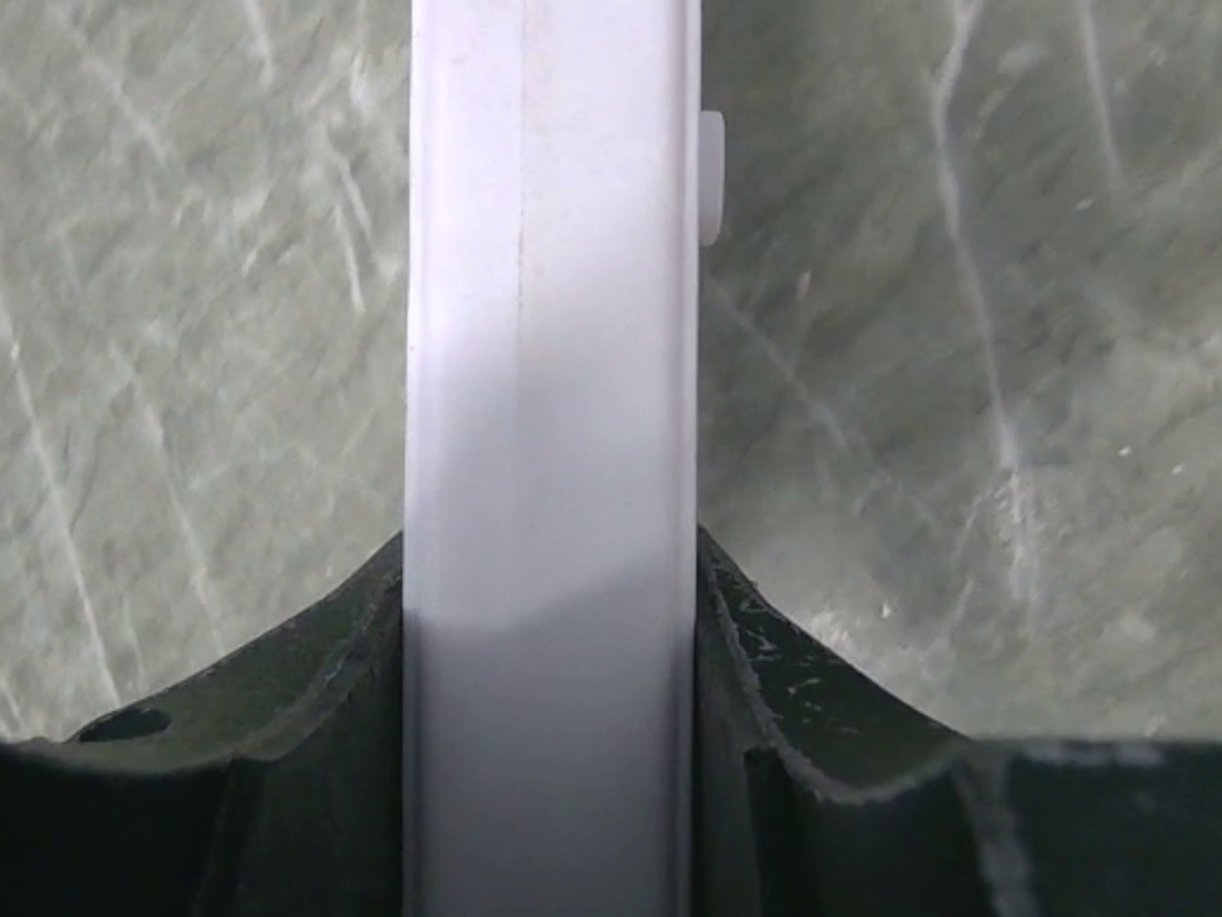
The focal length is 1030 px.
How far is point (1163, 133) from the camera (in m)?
0.192
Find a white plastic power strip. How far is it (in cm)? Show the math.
Pixel: (560, 148)
Edges: (407, 412), (693, 416)
Apparent span = √((693 − 407)² + (416 − 412)²) = 286 px
Actual span ≈ 2.8 cm
Distance from the camera = focal length × actual span ÷ apparent span = 1030 × 2.8 ÷ 286 = 10.1 cm
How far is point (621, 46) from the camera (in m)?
0.099
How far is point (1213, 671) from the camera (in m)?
0.212
